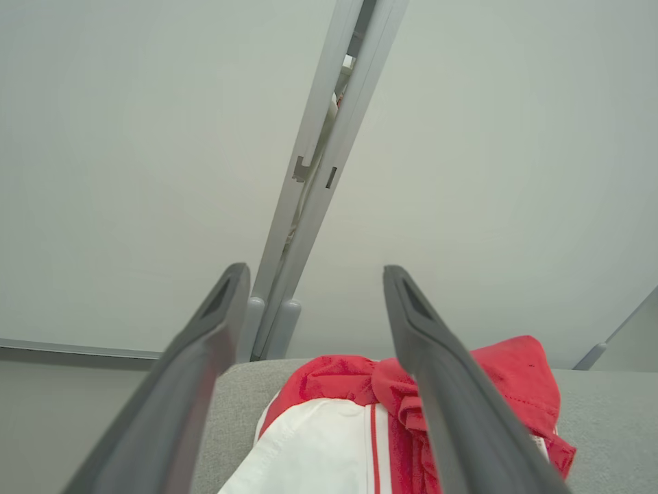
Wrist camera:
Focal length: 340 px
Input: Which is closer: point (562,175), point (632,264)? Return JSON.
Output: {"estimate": "point (562,175)"}
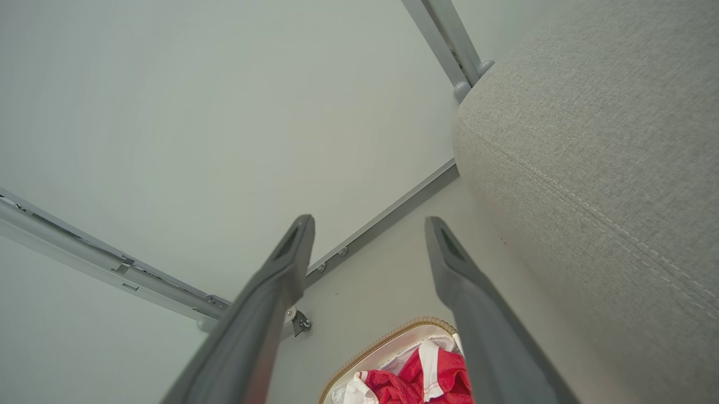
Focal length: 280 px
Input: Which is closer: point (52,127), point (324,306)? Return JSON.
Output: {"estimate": "point (52,127)"}
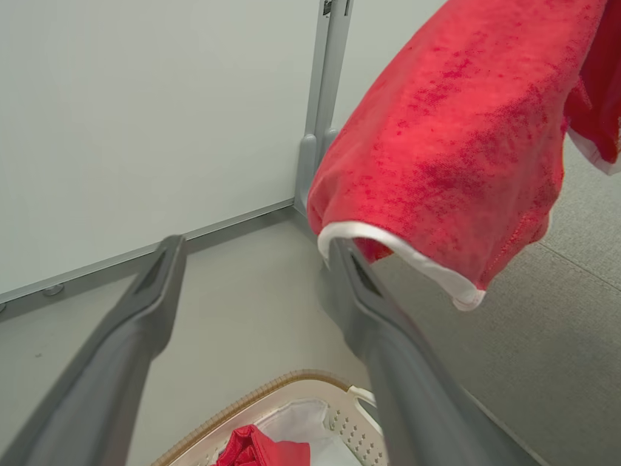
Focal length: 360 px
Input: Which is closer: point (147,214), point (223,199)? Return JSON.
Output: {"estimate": "point (147,214)"}
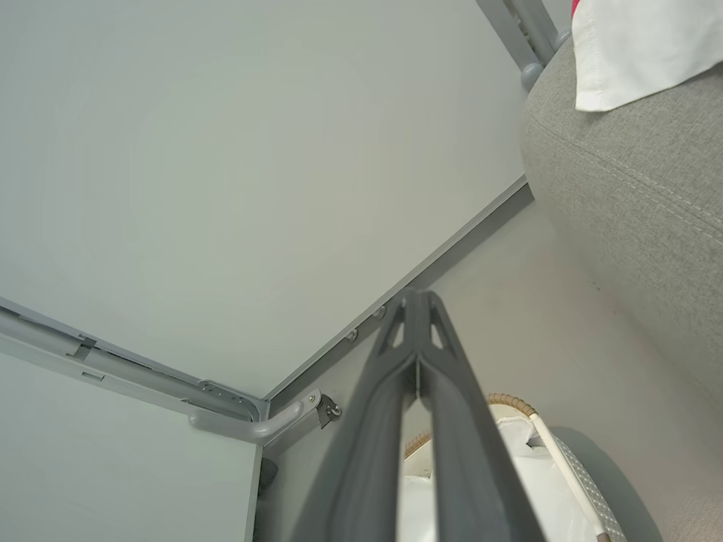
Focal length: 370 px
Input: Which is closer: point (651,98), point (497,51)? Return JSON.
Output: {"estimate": "point (651,98)"}
